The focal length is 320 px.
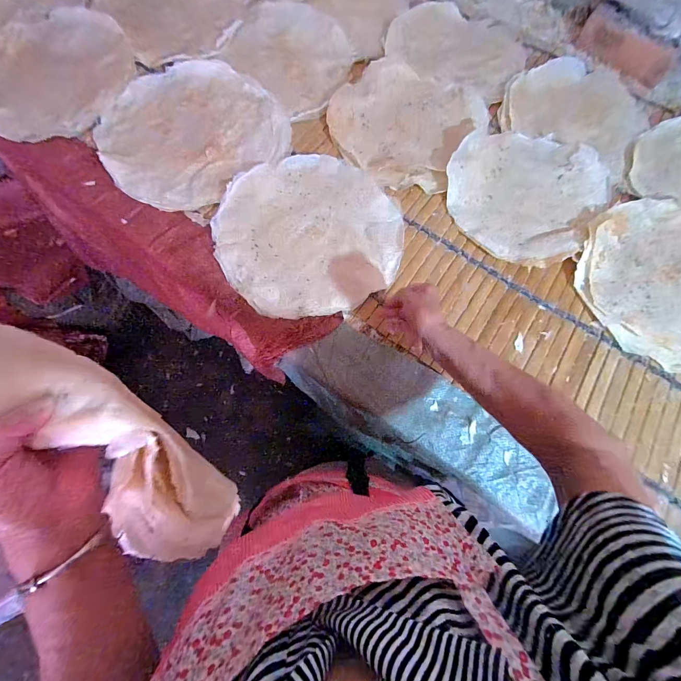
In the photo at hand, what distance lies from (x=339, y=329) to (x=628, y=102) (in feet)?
2.896

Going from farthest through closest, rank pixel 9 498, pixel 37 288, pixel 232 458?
pixel 232 458 → pixel 37 288 → pixel 9 498

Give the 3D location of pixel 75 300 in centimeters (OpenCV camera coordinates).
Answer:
(-86.0, -12.9, 103.9)

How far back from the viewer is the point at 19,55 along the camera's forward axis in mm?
715

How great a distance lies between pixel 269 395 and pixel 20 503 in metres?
1.060

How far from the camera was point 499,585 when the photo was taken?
0.213m

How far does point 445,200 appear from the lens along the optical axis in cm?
62.7

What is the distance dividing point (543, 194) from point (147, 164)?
786 millimetres

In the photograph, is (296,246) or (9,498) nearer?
(9,498)

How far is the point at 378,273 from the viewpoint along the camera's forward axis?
560mm

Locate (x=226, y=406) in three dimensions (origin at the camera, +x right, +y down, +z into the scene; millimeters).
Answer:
(-448, 262, 1269)

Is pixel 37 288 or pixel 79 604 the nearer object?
pixel 79 604

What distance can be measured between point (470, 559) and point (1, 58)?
1251mm

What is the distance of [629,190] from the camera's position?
65.7 centimetres

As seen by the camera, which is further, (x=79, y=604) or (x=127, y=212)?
(x=127, y=212)

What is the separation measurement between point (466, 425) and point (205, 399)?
108.9 centimetres

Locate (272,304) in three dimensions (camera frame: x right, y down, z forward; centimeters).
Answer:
(-11.4, -6.0, 53.7)

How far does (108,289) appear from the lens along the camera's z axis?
3.634ft

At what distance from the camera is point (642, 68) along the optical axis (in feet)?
2.442

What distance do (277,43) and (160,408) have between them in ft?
4.066

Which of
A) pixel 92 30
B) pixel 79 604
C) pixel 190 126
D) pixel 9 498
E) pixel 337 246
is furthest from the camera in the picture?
pixel 92 30

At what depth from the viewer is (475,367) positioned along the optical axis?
0.366 meters

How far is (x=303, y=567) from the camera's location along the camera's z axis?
0.209m
